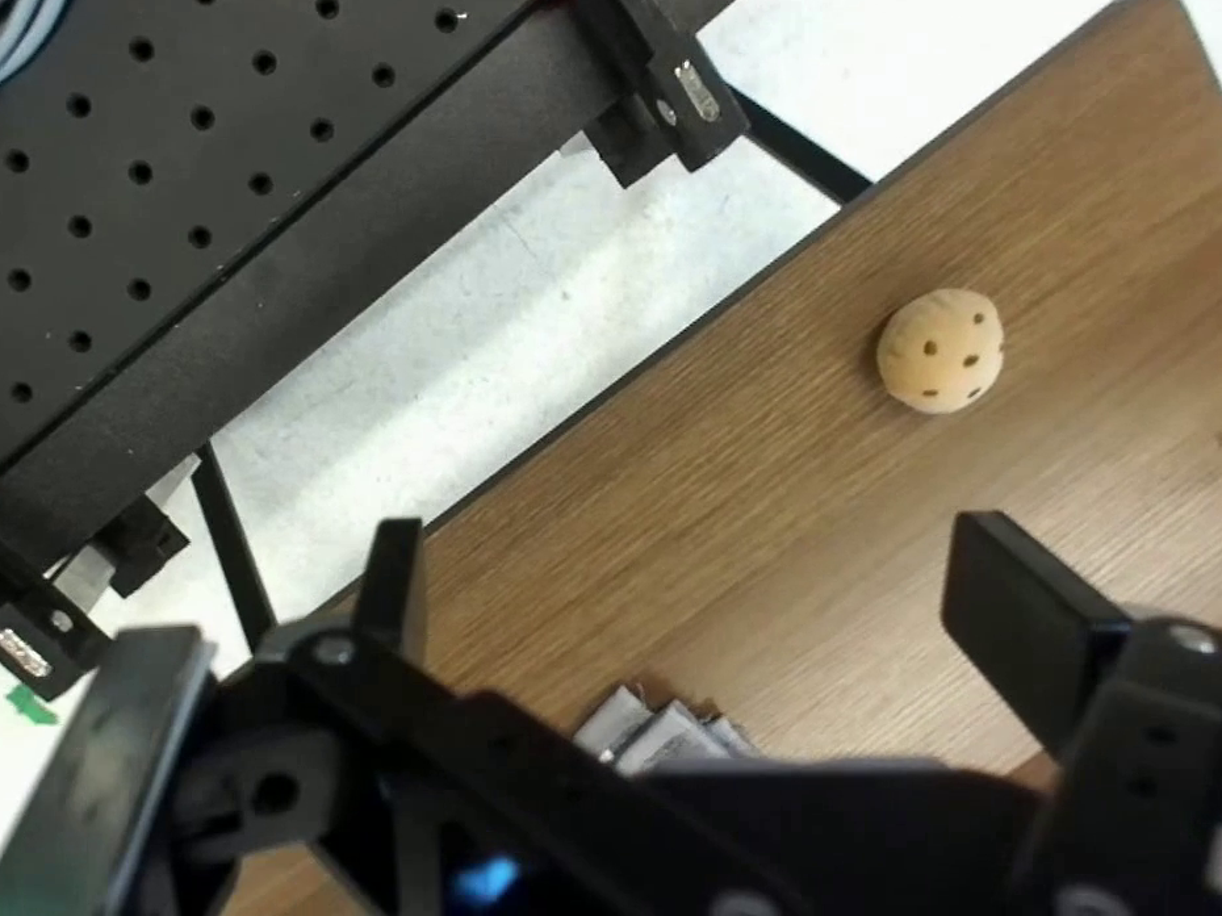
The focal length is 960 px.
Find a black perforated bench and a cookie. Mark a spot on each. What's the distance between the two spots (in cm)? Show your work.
Black perforated bench: at (83, 220), depth ≈ 30.3 cm
Cookie: at (942, 352), depth ≈ 38.6 cm
Offset in the image plane ≈ 30.8 cm
Depth offset = 38.6 - 30.3 = 8.3 cm
Total distance = √(offset in the image plane² + depth offset²) = √(30.8² + 8.3²) = 31.9 cm
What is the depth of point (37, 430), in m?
0.313
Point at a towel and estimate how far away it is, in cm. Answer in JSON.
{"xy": [666, 736], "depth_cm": 43.9}
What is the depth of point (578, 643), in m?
0.438
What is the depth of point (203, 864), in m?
0.107
